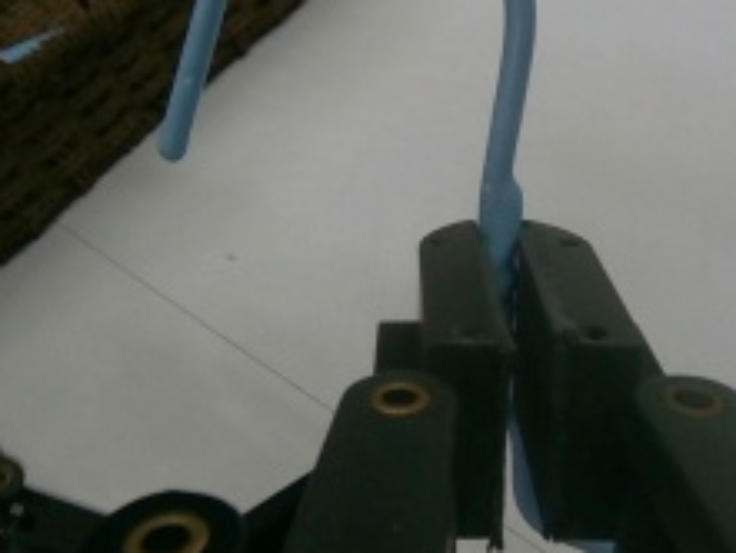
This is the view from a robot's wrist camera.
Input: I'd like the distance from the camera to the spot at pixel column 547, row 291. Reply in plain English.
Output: The z-distance from the camera to the spot at pixel column 547, row 291 is 0.088 meters.
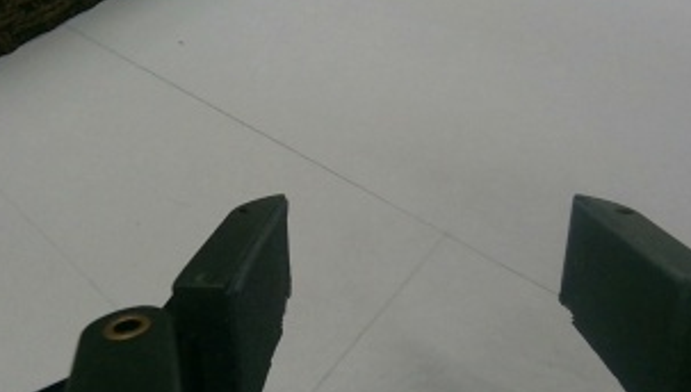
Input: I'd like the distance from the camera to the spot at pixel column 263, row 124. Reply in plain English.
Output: The z-distance from the camera to the spot at pixel column 263, row 124 is 0.232 meters.
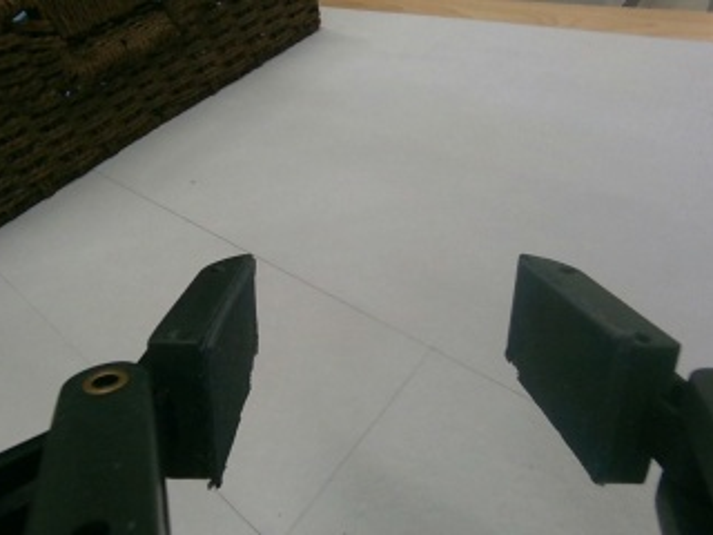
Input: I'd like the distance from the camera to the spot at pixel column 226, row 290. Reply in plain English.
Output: The z-distance from the camera to the spot at pixel column 226, row 290 is 0.085 meters.
